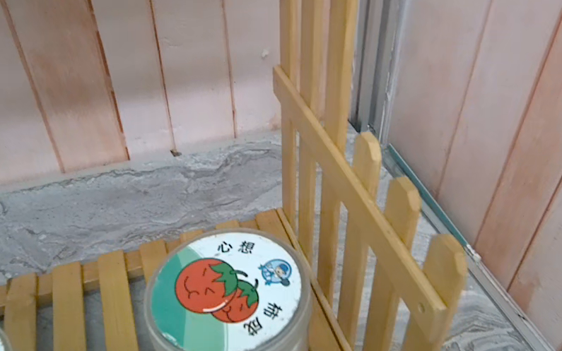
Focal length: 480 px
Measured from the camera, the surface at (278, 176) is 19.7 inches away.
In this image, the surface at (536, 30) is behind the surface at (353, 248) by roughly 3.1 inches.
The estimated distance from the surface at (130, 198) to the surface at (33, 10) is 6.6 inches.
